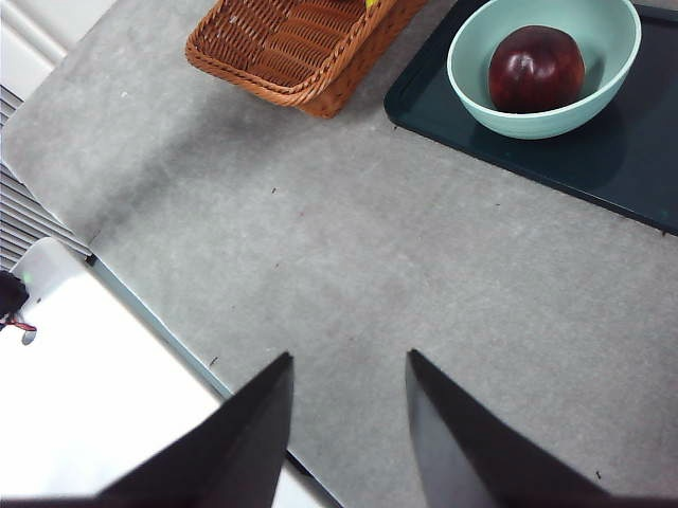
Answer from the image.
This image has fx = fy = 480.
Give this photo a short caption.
Dark red fruit in a mint bowl

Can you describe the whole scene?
A grey tabletop is seen from above, with a pale green bowl holding a round, dark red fruit on a dark tray at the upper right. A brown woven basket with something yellow in it sits at the top, and a white surface is at the lower left. Two dark gripper fingers reach in from the bottom edge, and the middle of the table is mostly empty.

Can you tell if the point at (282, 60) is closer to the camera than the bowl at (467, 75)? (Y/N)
N

